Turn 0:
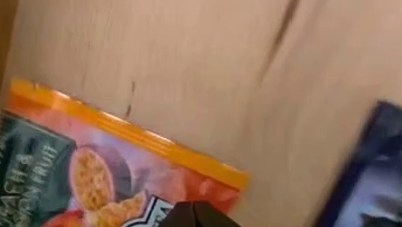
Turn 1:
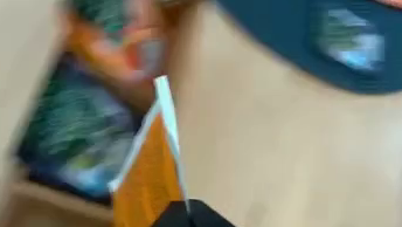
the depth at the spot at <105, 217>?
About 18.9 cm
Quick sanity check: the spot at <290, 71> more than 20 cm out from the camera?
Yes
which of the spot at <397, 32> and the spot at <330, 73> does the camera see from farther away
The spot at <397, 32>
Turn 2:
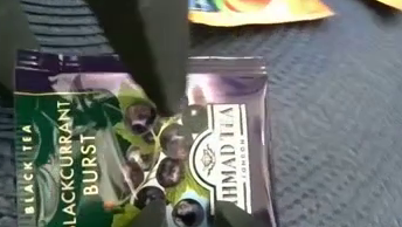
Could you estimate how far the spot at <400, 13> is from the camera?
About 20.2 cm
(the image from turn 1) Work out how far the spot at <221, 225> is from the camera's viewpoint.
About 8.7 cm
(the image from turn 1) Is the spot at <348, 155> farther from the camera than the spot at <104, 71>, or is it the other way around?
The spot at <348, 155>
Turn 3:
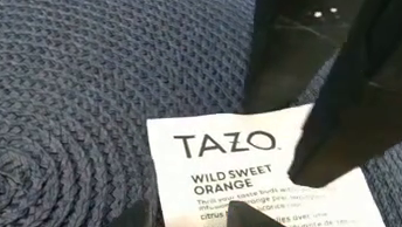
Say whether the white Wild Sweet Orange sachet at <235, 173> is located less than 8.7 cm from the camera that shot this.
No
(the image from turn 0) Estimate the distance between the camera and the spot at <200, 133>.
About 11.4 cm
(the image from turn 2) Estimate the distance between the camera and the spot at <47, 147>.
About 9.4 cm
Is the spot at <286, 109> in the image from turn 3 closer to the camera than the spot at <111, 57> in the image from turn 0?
No
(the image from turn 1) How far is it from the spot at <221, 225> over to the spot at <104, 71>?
About 15.8 cm
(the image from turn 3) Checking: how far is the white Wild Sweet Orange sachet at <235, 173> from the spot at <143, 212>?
About 4.0 cm
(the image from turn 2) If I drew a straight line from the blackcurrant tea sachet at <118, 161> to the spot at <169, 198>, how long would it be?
About 1.7 cm
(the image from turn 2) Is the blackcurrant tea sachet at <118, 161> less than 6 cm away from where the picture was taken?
No
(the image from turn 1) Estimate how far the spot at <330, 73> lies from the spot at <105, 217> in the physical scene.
About 25.8 cm
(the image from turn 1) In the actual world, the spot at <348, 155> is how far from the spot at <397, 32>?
About 16.3 cm
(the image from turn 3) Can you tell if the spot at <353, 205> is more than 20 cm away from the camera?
No
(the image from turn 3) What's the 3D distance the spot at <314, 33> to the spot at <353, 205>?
About 5.8 cm
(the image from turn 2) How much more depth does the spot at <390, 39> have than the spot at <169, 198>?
About 8.8 cm
